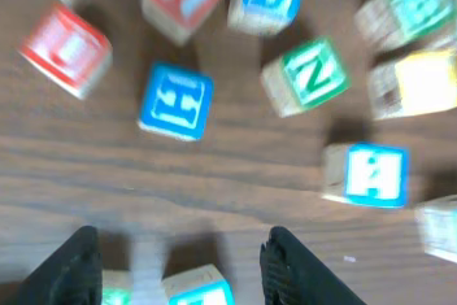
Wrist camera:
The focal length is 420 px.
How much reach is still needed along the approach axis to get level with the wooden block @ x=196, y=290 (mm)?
About 67 mm

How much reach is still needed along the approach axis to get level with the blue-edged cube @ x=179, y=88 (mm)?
About 116 mm

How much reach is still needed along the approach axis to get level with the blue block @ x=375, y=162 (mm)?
About 109 mm

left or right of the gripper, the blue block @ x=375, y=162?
Right

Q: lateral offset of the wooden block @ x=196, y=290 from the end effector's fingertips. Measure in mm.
Right: 9 mm

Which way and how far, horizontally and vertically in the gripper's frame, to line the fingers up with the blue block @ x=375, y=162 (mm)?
Right: 102 mm and down: 50 mm

